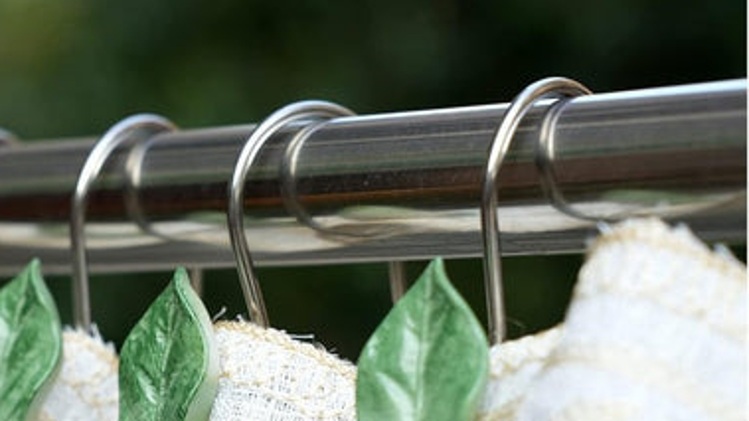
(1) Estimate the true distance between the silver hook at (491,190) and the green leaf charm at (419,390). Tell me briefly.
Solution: It's about 39 mm.
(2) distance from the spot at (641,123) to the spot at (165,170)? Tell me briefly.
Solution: approx 106 mm
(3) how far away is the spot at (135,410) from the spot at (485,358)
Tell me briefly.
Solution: My estimate is 70 mm.
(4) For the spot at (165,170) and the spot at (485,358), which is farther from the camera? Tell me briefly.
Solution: The spot at (165,170) is the more distant one.
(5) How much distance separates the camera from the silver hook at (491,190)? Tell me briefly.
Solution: 378 mm, roughly.
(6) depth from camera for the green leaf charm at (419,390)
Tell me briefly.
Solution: 366 mm or so.
